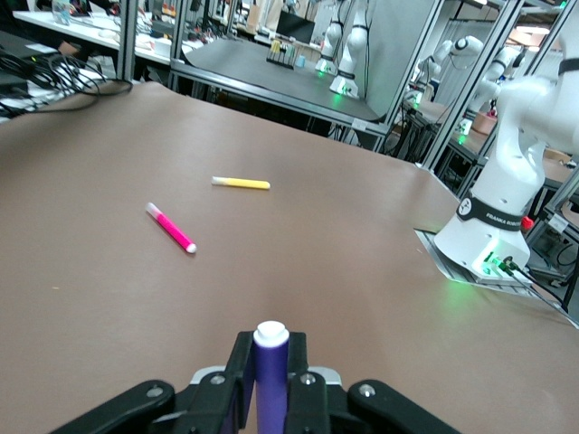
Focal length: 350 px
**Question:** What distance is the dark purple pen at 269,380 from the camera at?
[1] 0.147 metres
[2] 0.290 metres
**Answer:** 1

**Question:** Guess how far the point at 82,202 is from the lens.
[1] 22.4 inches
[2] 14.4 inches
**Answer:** 1

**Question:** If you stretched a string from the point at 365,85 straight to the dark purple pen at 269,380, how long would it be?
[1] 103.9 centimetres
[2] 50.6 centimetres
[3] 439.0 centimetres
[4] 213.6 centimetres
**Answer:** 4

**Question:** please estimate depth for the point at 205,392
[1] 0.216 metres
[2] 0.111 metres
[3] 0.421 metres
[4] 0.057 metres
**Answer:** 2

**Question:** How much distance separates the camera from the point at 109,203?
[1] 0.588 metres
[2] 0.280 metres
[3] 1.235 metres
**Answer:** 1

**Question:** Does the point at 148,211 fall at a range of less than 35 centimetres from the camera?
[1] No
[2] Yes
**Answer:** 1

